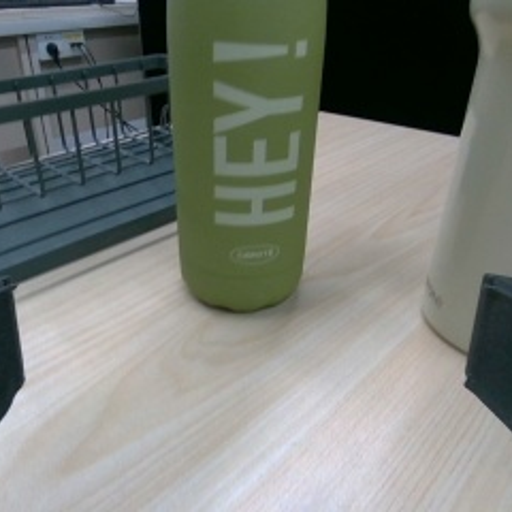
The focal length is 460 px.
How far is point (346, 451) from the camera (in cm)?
17.4
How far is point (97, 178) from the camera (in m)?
0.35
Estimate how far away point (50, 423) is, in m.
0.19
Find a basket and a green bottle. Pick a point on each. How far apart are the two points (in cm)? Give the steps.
Basket: pixel (22, 178), depth ≈ 33.7 cm
Green bottle: pixel (246, 43), depth ≈ 17.9 cm
Gap in the image plane ≈ 15.2 cm
Depth gap = 33.7 − 17.9 = 15.8 cm
Total distance = √(gap in the image plane² + depth gap²) = √(15.2² + 15.8²) = 21.9 cm
